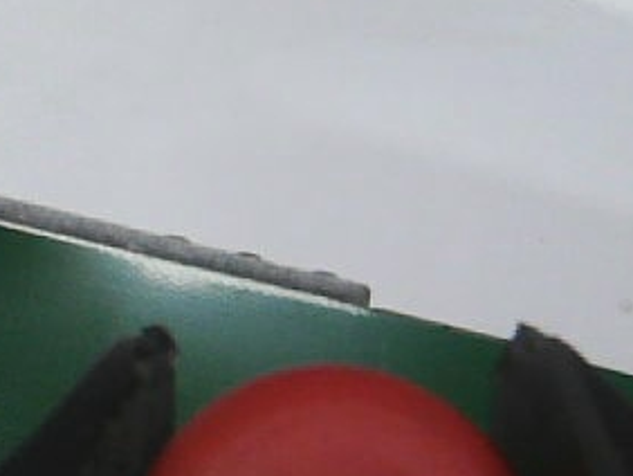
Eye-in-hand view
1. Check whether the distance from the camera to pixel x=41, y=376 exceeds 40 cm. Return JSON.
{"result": false}
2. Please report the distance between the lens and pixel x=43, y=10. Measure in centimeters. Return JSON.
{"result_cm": 27.9}
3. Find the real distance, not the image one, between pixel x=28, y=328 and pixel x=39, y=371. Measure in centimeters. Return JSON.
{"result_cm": 0.7}
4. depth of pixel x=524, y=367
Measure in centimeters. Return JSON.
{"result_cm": 11.6}
